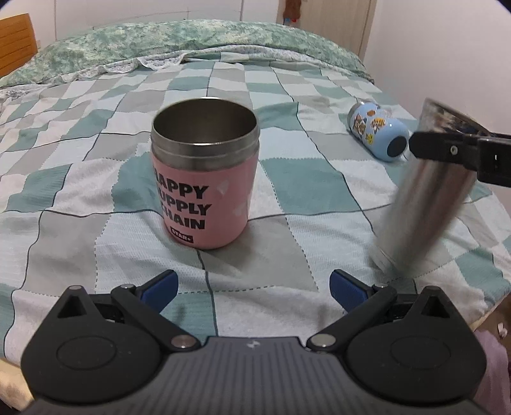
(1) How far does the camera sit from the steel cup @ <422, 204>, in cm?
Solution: Its depth is about 13 cm.
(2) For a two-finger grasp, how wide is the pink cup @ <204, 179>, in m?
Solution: About 0.07 m.
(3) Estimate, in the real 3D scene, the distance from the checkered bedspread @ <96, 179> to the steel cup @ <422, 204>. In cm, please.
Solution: 33 cm
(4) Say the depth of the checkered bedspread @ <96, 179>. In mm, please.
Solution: Maybe 243 mm.
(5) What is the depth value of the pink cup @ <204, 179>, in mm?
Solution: Roughly 146 mm from the viewpoint.
